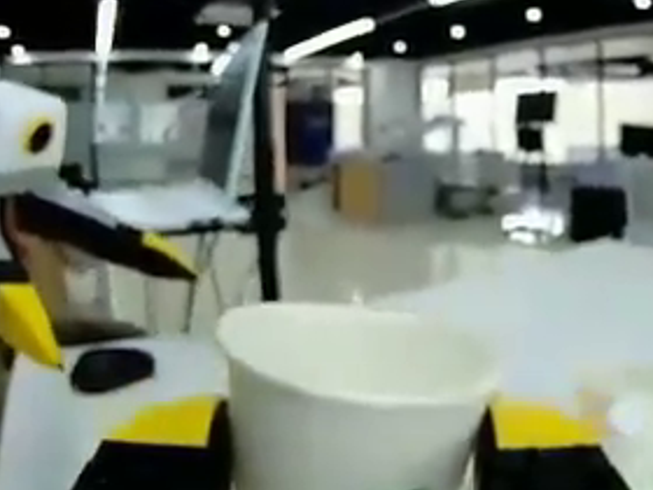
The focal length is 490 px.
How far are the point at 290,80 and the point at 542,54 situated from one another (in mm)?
2959

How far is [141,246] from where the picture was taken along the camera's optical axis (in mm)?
346

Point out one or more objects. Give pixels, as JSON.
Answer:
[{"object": "stand", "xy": [194, 190]}]

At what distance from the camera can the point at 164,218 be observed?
0.607 meters

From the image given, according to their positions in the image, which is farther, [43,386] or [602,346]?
[602,346]

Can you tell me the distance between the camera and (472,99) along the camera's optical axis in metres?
5.223

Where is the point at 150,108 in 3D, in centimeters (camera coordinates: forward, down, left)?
(569.4, -164.3, 219.9)

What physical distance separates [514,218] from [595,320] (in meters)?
4.685

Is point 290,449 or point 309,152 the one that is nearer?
point 290,449

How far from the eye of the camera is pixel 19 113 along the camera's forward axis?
10.42 inches

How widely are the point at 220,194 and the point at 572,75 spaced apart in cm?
535.4

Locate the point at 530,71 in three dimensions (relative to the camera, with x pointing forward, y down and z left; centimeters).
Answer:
(498.2, -191.6, -230.2)

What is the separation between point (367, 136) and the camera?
562.4cm

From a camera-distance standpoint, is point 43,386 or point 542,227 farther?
point 542,227

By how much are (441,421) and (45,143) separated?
1.001 ft

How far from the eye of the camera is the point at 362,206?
17.775 feet

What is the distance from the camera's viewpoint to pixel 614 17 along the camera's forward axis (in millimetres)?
4445

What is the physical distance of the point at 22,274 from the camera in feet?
0.753
